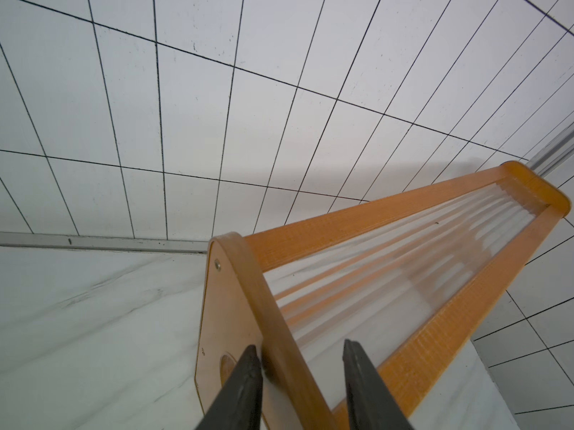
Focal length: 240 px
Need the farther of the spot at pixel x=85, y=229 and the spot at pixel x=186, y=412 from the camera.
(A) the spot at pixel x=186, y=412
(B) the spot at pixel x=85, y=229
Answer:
B
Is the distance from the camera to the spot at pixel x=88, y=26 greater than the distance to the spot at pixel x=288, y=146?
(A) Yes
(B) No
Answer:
B
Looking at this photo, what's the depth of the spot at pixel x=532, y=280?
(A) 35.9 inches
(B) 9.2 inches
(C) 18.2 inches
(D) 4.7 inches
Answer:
C
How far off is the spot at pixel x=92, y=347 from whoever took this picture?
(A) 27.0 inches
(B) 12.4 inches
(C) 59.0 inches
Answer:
B
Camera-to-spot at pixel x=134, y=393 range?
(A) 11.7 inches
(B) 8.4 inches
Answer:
A
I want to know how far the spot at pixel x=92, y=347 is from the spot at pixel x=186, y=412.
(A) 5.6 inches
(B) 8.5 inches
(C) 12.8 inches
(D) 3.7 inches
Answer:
A
